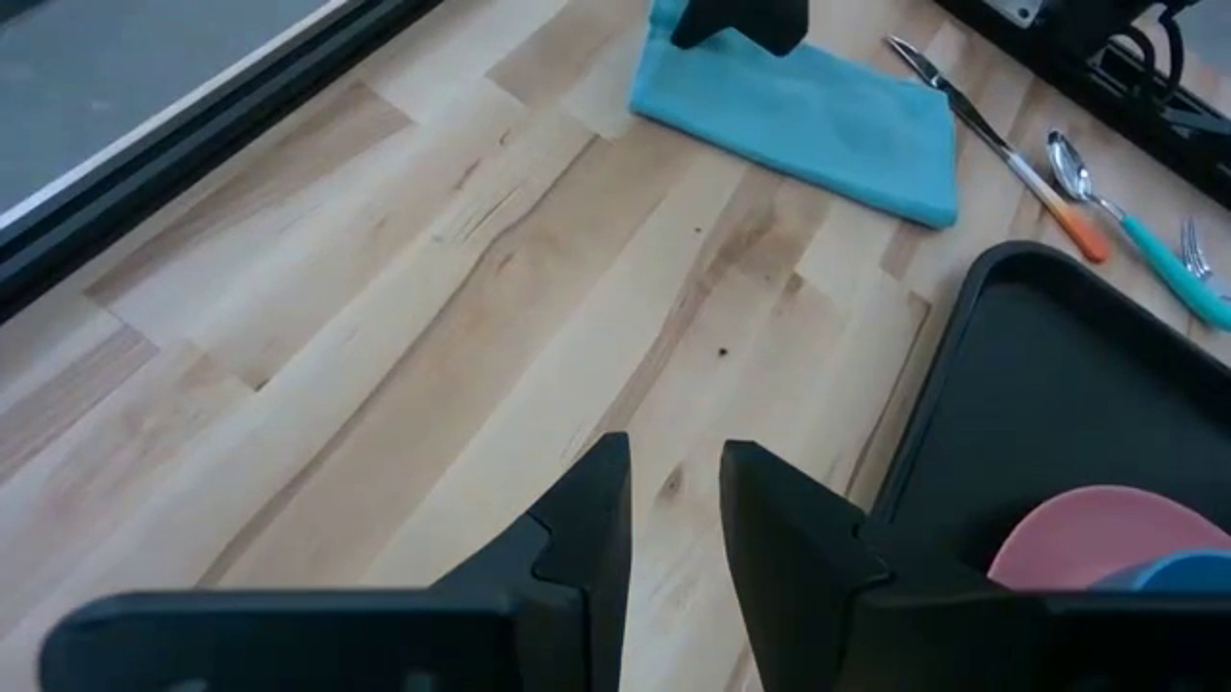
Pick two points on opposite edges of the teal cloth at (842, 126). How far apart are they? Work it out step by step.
Actual span ≈ 23.7 cm
Edges: (641, 55), (955, 166)
Span in pixels = √((955 − 641)² + (166 − 55)²) = 333 px
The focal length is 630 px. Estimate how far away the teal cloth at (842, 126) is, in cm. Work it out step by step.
Depth = focal length × actual span ÷ span in pixels = 630 × 23.7 ÷ 333 = 44.8 cm
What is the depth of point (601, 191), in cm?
36.9
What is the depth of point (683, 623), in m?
0.29
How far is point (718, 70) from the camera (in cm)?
41.9
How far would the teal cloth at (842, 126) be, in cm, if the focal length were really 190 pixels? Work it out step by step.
Depth = focal length × actual span ÷ span in pixels = 190 × 23.7 ÷ 333 = 13.5 cm
